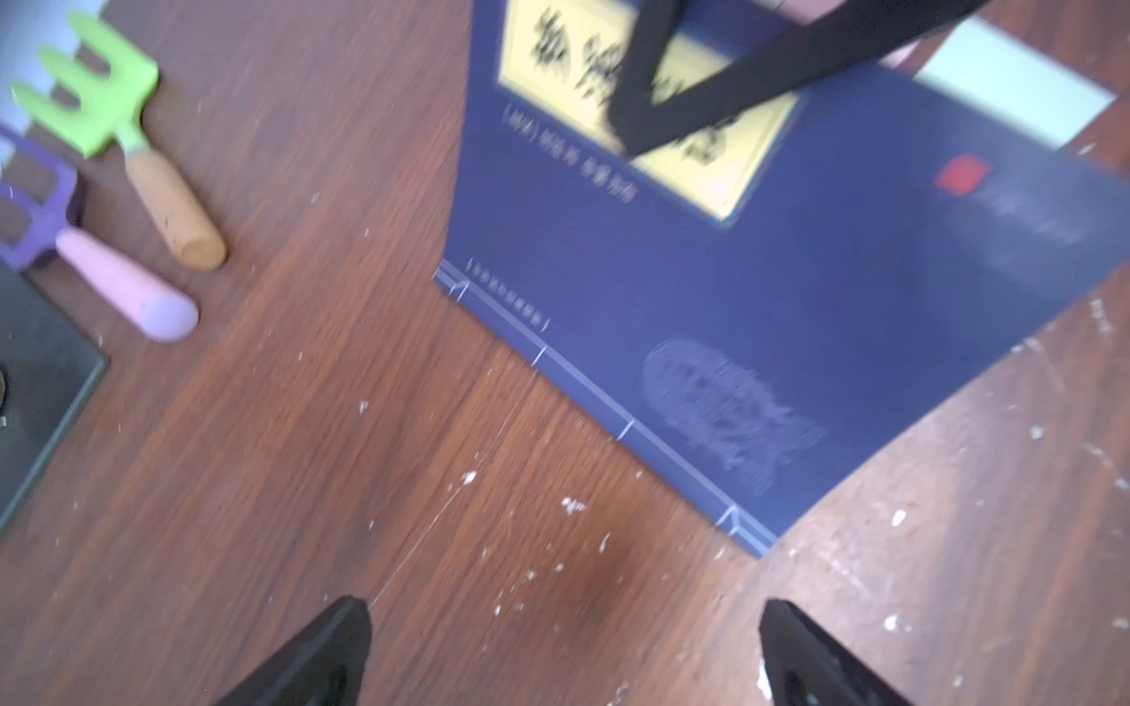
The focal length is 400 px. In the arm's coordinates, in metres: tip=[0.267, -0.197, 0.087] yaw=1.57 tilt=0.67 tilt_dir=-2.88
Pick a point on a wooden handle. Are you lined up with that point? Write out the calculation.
Wooden handle: at (190, 233)
Spot straight below the gripper: (600, 532)
Offset right in the picture ~ -0.212 m
Offset up in the picture ~ 0.139 m
Picture right, in the arm's axes = (cos(yaw), sin(yaw)) = (cos(1.57), sin(1.57)) = (0.001, 1.000)
Picture up, in the arm's axes = (-sin(yaw), cos(yaw)) = (-1.000, 0.001)
Move = offset right * picture right + offset up * picture up = -0.212 * (0.001, 1.000) + 0.139 * (-1.000, 0.001) = (-0.139, -0.212) m
New position = tip + move = (0.267, -0.197) + (-0.139, -0.212) = (0.128, -0.409) m
Distance to move = sqrt((-0.139)**2 + (-0.212)**2) = 0.254 m
Lined up (within 0.02 m)? 0.254 >= 0.02, so no
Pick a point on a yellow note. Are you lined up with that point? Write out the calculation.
Yellow note: at (567, 37)
Spot straight below the gripper: (600, 532)
Offset right in the picture ~ 0.002 m
Offset up in the picture ~ 0.147 m
Picture right, in the arm's axes = (cos(yaw), sin(yaw)) = (cos(1.57), sin(1.57)) = (0.001, 1.000)
Picture up, in the arm's axes = (-sin(yaw), cos(yaw)) = (-1.000, 0.001)
Move = offset right * picture right + offset up * picture up = 0.002 * (0.001, 1.000) + 0.147 * (-1.000, 0.001) = (-0.147, 0.002) m
New position = tip + move = (0.267, -0.197) + (-0.147, 0.002) = (0.120, -0.195) m
Distance to move = sqrt((-0.147)**2 + 0.002**2) = 0.147 m
Lined up (within 0.02 m)? 0.147 >= 0.02, so no
